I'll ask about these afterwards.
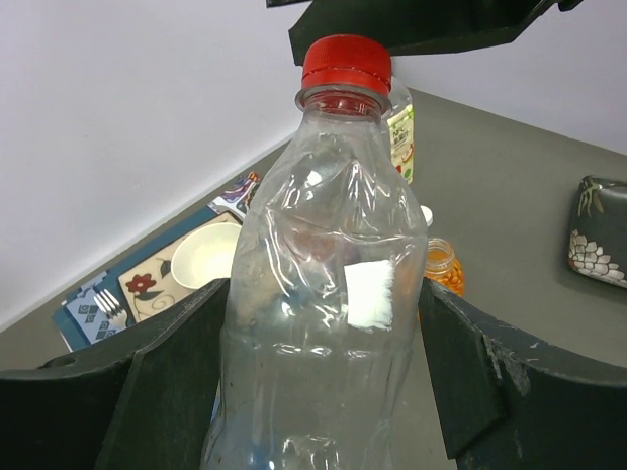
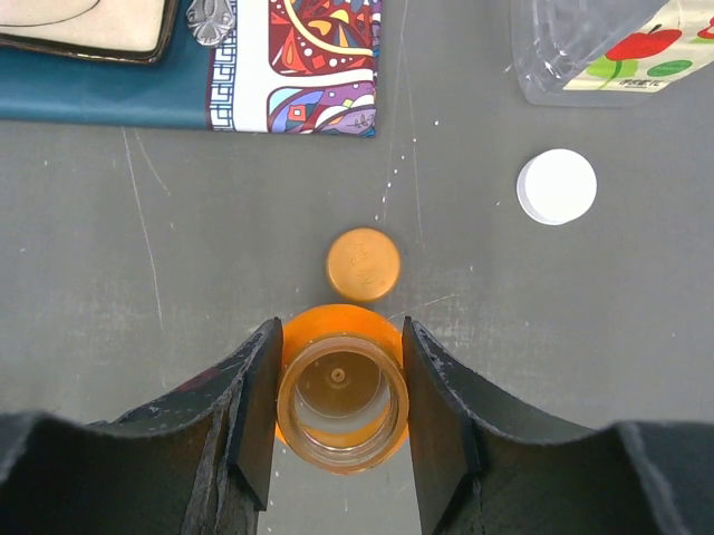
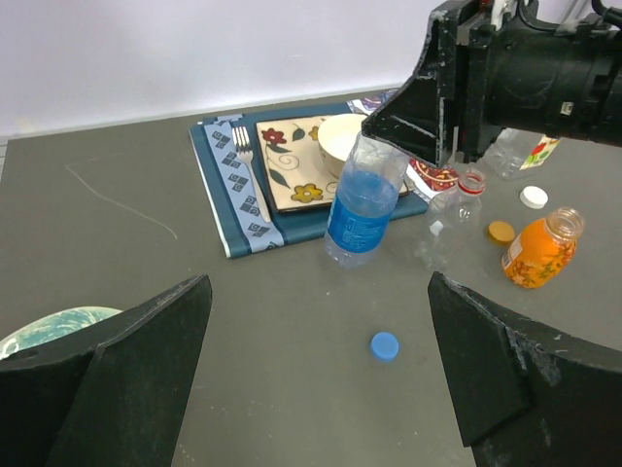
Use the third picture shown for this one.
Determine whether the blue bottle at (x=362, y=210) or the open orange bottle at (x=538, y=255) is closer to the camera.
the blue bottle
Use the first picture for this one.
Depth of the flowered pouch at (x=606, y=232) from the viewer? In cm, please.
around 51.6 cm
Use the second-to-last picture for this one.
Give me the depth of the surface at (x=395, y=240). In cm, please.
around 24.1 cm
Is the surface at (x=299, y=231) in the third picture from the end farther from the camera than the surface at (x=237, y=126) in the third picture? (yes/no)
no
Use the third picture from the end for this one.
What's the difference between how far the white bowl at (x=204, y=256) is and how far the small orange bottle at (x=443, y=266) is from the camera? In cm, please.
around 15.8 cm
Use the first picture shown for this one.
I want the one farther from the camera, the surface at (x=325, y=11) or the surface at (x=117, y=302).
the surface at (x=117, y=302)
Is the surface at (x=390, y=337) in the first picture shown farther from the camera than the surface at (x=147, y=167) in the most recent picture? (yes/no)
no
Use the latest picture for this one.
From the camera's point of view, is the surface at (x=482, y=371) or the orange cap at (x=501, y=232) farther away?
the orange cap at (x=501, y=232)
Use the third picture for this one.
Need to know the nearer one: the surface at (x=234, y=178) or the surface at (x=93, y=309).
the surface at (x=93, y=309)
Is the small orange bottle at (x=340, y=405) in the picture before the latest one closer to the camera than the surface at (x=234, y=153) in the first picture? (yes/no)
yes
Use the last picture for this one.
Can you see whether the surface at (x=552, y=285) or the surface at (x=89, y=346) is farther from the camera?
the surface at (x=552, y=285)
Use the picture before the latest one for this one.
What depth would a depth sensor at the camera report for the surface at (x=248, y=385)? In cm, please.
around 9.2 cm
